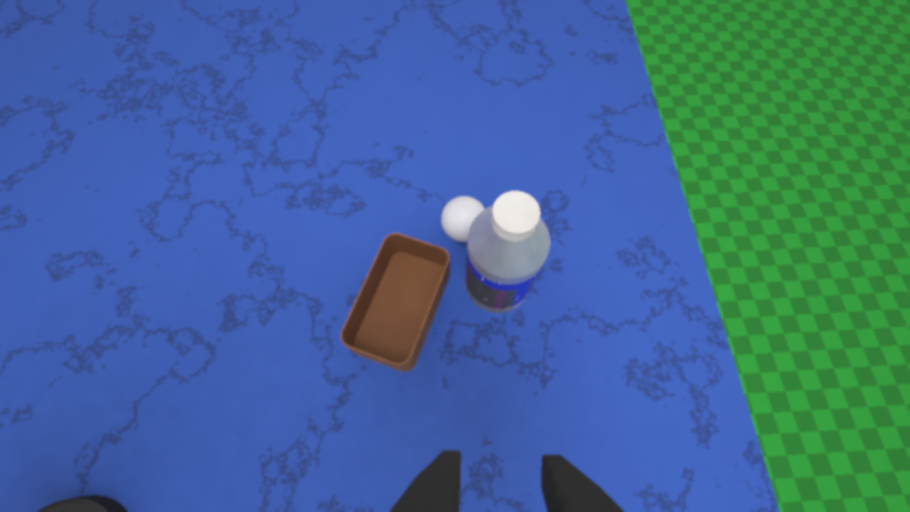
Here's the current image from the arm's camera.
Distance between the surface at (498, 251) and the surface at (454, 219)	10.1 cm
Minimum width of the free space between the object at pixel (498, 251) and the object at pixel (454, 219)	1.2 cm
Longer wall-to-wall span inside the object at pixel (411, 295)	10.2 cm
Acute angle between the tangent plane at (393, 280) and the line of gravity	90°
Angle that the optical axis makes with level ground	68°
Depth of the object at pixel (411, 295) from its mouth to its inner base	3.9 cm
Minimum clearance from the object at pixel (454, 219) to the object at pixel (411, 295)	2.1 cm
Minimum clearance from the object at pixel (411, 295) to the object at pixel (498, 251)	1.5 cm
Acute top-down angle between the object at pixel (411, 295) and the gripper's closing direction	72°
